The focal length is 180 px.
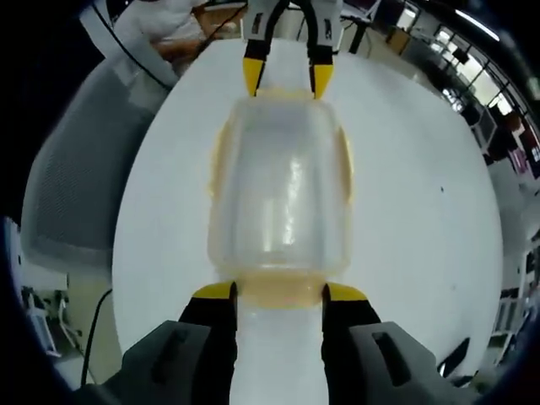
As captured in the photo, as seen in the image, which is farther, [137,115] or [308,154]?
[137,115]

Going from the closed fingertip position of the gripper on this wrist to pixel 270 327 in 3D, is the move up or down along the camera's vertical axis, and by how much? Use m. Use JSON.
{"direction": "down", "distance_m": 0.085}

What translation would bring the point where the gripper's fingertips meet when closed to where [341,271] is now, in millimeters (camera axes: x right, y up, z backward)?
(62, -21, -61)

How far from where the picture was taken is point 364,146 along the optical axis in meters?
0.26

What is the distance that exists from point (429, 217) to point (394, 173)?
104 millimetres

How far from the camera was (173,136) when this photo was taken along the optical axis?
236 mm

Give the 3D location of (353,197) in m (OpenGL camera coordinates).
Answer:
(0.102, 0.010, -0.225)

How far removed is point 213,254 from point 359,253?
0.18 metres

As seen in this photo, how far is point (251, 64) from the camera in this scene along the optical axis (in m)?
0.14

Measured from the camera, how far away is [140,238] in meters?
0.19

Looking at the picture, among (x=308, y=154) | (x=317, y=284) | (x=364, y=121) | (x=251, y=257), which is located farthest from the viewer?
(x=364, y=121)

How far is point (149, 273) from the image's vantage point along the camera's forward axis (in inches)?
6.85

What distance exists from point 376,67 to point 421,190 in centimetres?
44.3

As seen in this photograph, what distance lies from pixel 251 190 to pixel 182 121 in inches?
7.67

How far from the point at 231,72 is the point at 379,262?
0.44 meters

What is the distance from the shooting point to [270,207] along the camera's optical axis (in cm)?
17.2

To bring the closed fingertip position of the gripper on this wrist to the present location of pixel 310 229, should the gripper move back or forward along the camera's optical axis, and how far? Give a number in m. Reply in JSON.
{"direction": "forward", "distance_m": 0.042}

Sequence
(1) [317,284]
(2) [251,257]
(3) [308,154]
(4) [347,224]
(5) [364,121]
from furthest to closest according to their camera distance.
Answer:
(5) [364,121]
(4) [347,224]
(3) [308,154]
(2) [251,257]
(1) [317,284]

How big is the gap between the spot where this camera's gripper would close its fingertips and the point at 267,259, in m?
0.04

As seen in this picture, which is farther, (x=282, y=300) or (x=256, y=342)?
(x=256, y=342)

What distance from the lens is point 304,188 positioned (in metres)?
0.18

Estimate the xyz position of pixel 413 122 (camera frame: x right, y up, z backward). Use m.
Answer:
(0.323, 0.196, -0.302)

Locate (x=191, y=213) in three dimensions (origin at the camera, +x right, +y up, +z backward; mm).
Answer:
(-106, -10, -203)

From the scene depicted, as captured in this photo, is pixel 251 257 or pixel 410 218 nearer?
pixel 251 257

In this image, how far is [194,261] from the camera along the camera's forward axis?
18.6 centimetres

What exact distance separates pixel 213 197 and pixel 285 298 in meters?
0.15

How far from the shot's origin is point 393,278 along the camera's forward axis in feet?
0.64
